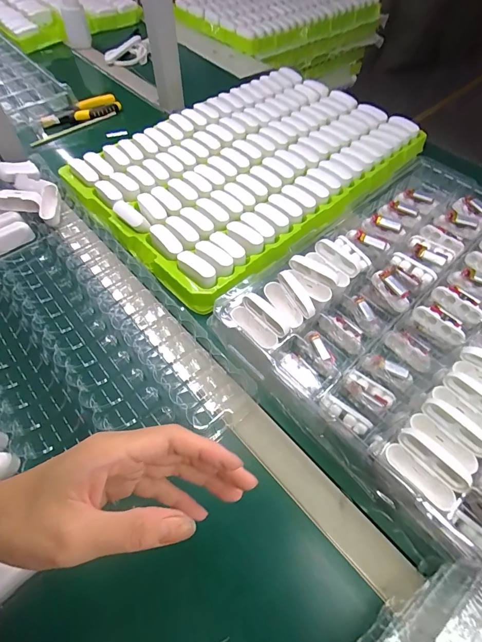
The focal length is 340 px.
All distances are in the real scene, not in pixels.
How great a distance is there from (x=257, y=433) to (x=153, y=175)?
0.456m

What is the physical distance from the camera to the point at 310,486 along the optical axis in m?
0.357

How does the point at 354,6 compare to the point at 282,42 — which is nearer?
the point at 282,42

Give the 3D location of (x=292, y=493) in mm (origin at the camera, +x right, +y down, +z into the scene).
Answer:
(53, 180, 357)

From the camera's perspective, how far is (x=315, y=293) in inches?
17.32

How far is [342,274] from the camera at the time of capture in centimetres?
43.6

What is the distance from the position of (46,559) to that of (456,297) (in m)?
0.470

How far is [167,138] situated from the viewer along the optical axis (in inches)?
24.69

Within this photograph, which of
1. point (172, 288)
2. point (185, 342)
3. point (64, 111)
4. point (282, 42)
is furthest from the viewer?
point (282, 42)

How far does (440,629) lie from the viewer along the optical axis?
219mm

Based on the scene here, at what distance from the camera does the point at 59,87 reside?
2.350 feet

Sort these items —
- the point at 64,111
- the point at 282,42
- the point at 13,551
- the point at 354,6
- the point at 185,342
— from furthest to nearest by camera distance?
the point at 354,6, the point at 282,42, the point at 64,111, the point at 185,342, the point at 13,551

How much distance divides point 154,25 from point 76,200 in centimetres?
35.9

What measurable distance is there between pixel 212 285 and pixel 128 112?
543mm

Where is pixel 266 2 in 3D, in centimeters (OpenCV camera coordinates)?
(7.4, -93.2, 100.2)

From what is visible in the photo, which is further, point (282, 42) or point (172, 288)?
point (282, 42)

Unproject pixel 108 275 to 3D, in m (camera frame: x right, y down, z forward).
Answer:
(-0.191, -0.066, 0.494)

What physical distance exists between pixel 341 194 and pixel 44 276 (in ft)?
1.550

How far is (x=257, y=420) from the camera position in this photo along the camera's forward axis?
39.0cm

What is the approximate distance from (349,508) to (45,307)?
438 millimetres

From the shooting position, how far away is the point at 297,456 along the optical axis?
1.220 ft

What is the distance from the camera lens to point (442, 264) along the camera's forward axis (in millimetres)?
456

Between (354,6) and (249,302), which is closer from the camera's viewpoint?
(249,302)
